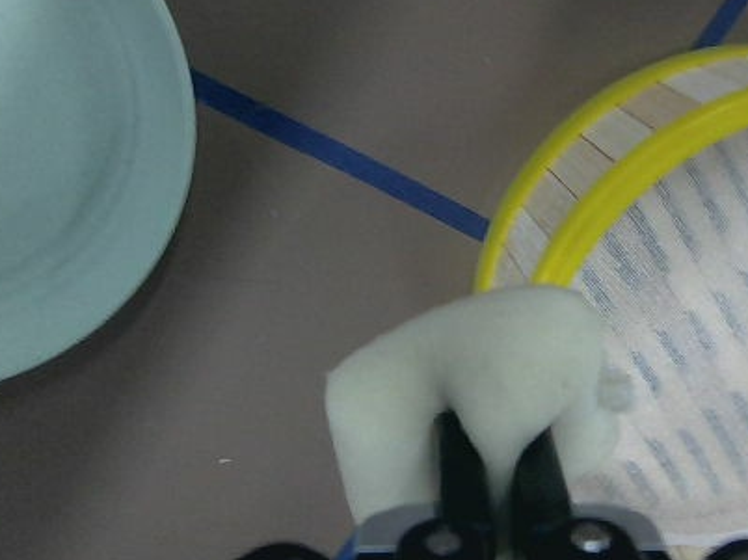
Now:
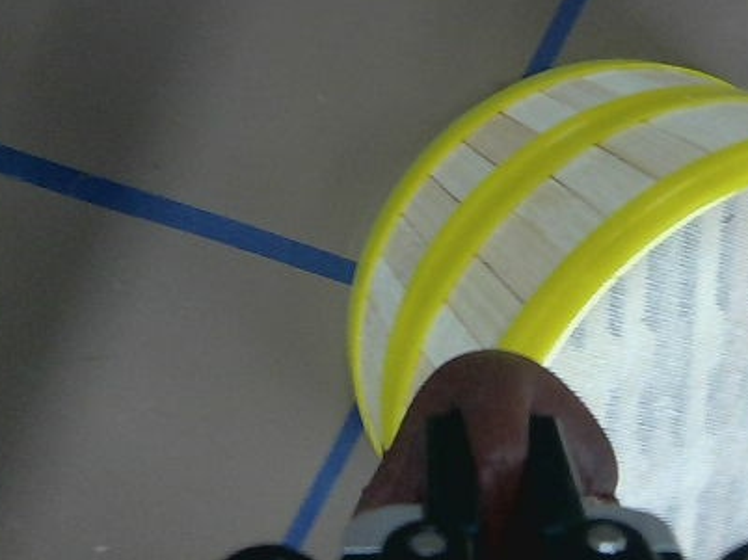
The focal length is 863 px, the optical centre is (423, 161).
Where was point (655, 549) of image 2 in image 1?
on the gripper
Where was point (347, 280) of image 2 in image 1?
[479, 236]
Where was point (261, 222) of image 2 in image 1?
[411, 171]
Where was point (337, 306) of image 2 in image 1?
[467, 261]
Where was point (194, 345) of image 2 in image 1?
[334, 280]
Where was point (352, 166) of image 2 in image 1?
[504, 128]
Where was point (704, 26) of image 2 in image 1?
out of view
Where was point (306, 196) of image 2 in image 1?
[456, 151]
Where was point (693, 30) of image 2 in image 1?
out of view
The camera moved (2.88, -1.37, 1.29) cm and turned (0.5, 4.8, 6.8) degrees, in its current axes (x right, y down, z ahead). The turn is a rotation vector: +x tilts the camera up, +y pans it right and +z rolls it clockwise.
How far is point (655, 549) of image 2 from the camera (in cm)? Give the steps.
In image 1: it moves with the camera, so can't triangulate
Depth ≈ 11.7 cm
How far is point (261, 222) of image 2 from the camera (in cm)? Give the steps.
In image 1: (411, 171)
Lens distortion: small
With the camera's turn undone = (411, 171) rotated by (-0.5, -4.8, -6.8) degrees = (340, 184)
Disparity in x = 340 - 261 = 79 px
Pixels from centre = 340 - 423 = -83 px
Depth = (focal length · move right - pixels from centre · move ahead) / disparity = (863 · 2.88 - (-83) · 1.29) / 79 = (2485.44 - (-107.07)) / 79 = 2592.51 / 79 = 32.8 cm
